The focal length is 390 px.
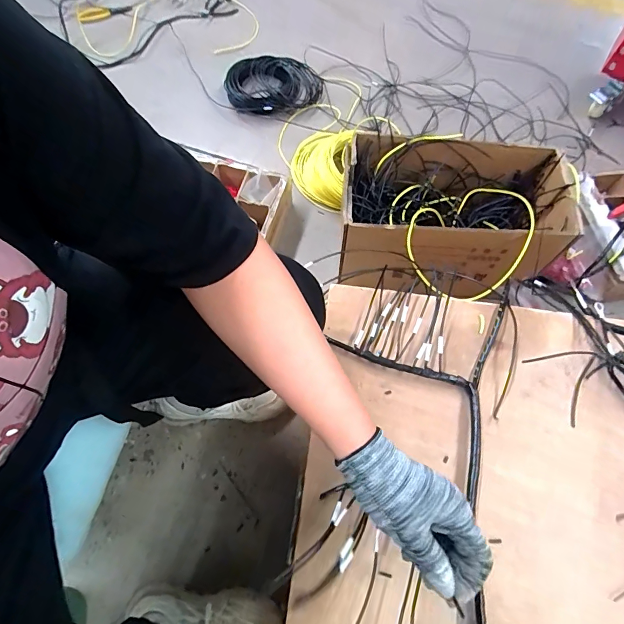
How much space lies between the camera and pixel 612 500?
452 millimetres

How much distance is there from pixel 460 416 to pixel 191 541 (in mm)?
532

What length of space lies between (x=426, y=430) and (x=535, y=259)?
16.62 inches

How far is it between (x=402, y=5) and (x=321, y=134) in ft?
1.879

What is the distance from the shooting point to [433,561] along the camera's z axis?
312 millimetres

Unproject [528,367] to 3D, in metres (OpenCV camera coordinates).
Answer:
(0.275, 0.071, 0.506)

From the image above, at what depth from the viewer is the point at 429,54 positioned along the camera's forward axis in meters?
1.193

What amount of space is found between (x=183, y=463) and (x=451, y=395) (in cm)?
51.7

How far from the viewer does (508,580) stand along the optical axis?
42.3 cm

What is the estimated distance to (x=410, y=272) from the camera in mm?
643

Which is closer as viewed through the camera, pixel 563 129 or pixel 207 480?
pixel 207 480

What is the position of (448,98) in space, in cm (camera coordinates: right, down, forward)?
(38.4, -60.0, 111.4)

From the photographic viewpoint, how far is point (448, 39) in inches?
47.29

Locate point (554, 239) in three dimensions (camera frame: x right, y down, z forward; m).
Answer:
(0.411, -0.123, 0.674)

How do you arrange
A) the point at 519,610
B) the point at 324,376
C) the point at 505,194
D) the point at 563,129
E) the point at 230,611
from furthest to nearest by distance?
the point at 563,129 > the point at 505,194 > the point at 230,611 > the point at 519,610 > the point at 324,376

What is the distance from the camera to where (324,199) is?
0.953 meters

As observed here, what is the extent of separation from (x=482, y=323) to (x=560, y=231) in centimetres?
28.3

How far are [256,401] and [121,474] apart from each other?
29.3 centimetres

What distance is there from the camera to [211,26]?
1.246 meters

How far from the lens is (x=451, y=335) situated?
52.5 cm

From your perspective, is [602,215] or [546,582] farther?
[602,215]

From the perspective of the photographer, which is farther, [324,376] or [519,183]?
[519,183]

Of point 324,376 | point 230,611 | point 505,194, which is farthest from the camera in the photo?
point 505,194
